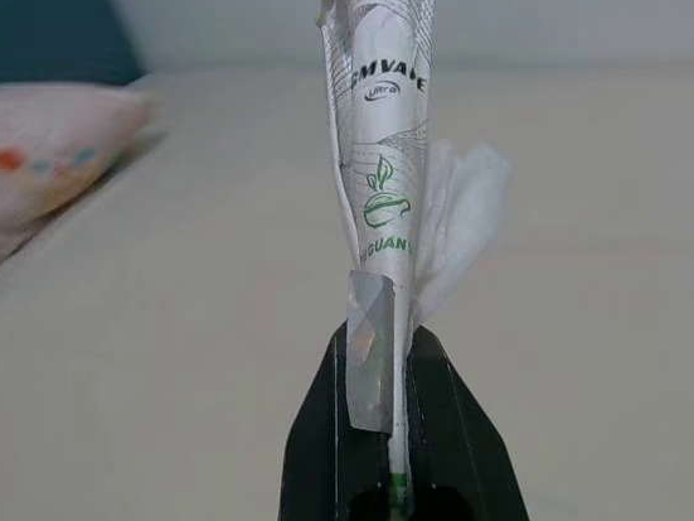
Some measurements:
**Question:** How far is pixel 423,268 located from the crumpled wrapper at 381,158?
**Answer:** ~2.6 centimeters

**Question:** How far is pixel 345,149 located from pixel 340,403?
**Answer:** ~6.8 centimeters

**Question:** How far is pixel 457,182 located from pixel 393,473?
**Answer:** ~7.9 centimeters

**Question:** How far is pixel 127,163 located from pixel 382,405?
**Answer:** ~83.7 centimeters

